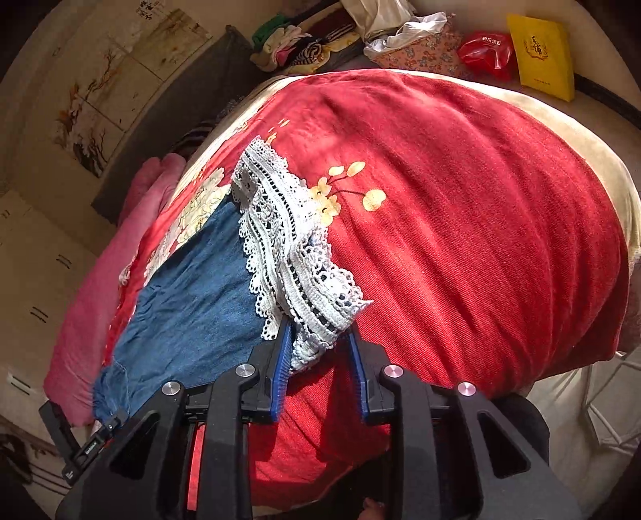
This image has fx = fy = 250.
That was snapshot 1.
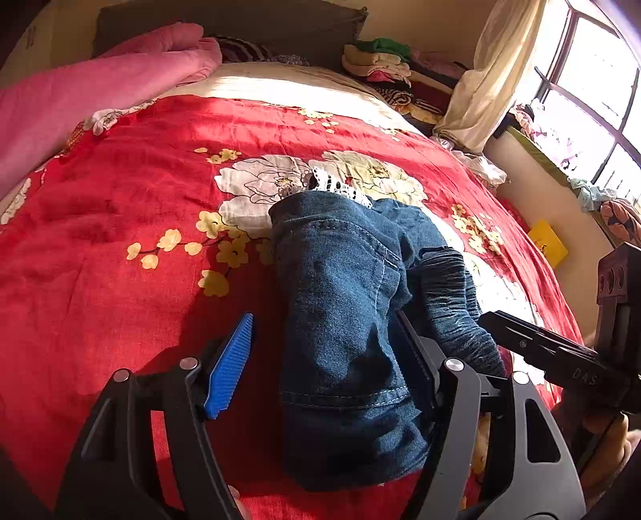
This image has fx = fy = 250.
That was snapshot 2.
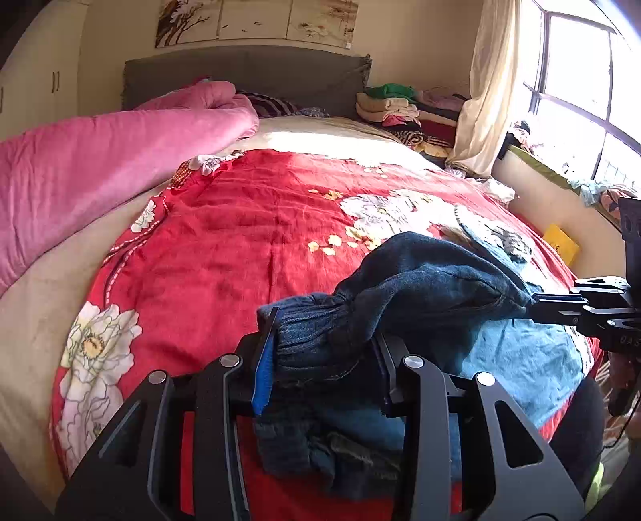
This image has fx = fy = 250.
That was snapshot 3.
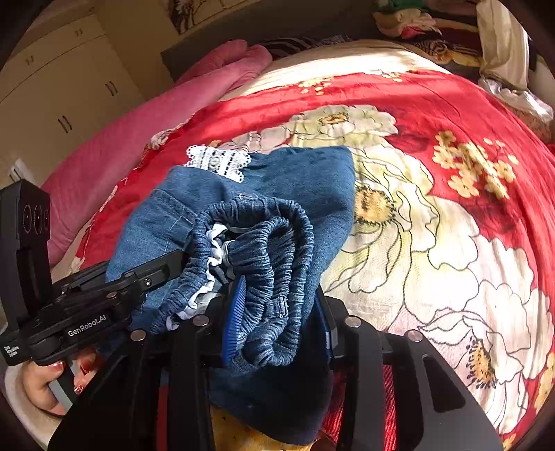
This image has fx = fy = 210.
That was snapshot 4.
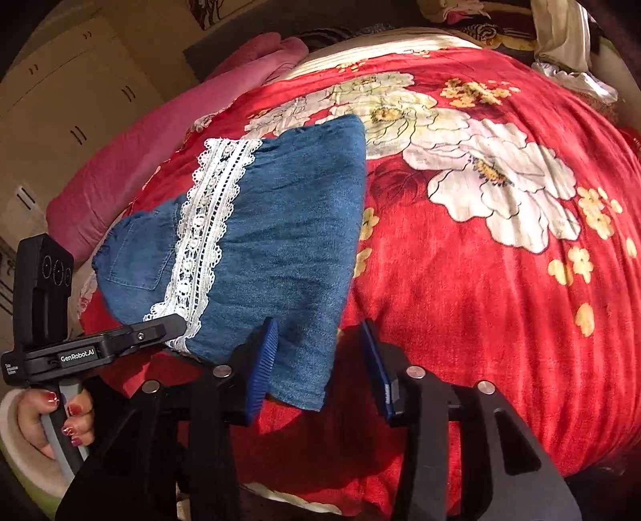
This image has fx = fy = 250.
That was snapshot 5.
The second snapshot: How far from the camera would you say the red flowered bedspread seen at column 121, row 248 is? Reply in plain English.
The red flowered bedspread seen at column 121, row 248 sits about 0.154 m away.
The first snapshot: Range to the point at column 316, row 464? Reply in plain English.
Estimated at 0.105 m.
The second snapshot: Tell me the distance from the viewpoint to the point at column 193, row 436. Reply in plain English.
It's 0.044 m away.
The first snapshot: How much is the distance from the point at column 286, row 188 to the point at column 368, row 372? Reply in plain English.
Approximately 0.142 m.
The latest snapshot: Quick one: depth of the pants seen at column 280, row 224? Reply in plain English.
Estimated at 0.159 m.
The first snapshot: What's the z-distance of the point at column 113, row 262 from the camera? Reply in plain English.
Looks like 0.687 m.
